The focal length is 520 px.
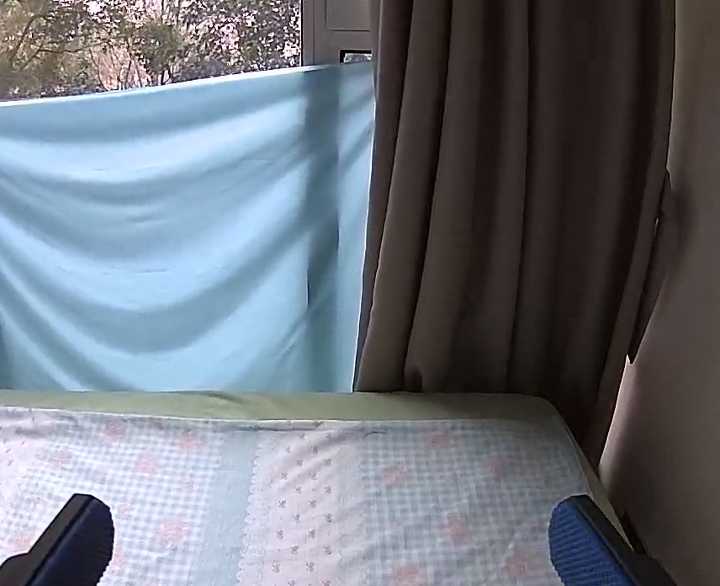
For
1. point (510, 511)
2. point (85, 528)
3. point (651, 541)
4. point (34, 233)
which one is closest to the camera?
point (85, 528)

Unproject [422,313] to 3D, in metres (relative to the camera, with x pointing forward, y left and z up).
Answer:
(0.989, -0.120, -0.039)

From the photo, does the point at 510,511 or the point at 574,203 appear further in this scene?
the point at 574,203

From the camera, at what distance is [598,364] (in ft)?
3.241

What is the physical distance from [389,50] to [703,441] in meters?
0.842

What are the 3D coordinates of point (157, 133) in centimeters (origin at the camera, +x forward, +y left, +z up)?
(101.4, 42.6, 35.2)

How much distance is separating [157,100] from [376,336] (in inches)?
26.79

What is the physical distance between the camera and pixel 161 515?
0.713 m

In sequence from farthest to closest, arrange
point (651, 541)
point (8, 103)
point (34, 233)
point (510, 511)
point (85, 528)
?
point (34, 233)
point (8, 103)
point (651, 541)
point (510, 511)
point (85, 528)

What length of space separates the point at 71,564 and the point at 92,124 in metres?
1.140

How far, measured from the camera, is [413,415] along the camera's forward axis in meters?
0.953

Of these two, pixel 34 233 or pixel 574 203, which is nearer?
pixel 574 203

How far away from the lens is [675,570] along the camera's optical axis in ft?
2.356

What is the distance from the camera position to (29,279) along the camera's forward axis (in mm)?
1113

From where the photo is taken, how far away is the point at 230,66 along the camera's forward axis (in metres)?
1.007

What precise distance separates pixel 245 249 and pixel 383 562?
0.731 meters

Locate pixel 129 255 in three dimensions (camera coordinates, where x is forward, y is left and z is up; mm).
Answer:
(1114, 529, 97)

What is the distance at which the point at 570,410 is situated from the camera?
1049mm

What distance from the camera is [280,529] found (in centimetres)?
70.8

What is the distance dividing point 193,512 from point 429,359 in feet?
1.789

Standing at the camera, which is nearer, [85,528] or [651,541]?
[85,528]

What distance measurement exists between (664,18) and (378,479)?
0.951m

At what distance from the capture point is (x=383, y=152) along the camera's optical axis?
0.878m
